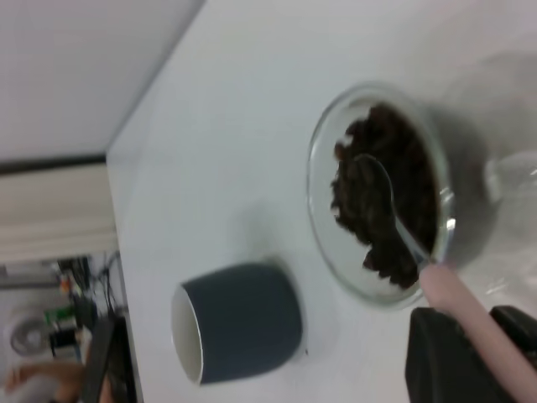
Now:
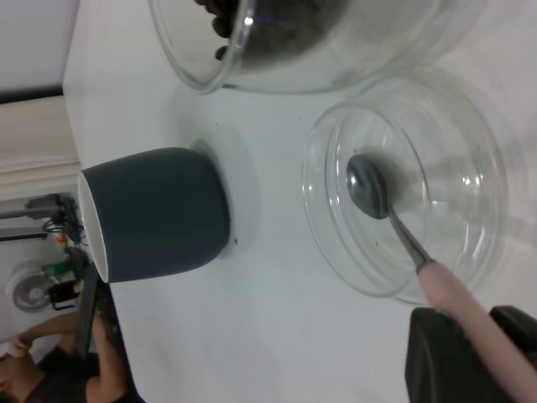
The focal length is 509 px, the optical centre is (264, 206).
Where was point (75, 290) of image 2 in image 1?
[77, 337]
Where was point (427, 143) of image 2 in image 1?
hidden
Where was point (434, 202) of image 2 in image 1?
hidden
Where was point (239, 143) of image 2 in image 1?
[321, 273]
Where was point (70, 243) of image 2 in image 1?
[76, 289]
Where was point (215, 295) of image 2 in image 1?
[274, 391]
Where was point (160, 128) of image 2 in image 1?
[229, 232]
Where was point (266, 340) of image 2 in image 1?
out of view
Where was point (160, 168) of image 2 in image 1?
[247, 285]
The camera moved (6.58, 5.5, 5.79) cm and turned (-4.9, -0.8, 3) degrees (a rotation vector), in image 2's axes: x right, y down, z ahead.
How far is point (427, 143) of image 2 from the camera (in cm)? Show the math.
In image 1: hidden, so can't triangulate
Depth by eye ≈ 18.7 cm
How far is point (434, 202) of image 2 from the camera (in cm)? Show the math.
In image 1: hidden, so can't triangulate
Depth by eye ≈ 19.1 cm
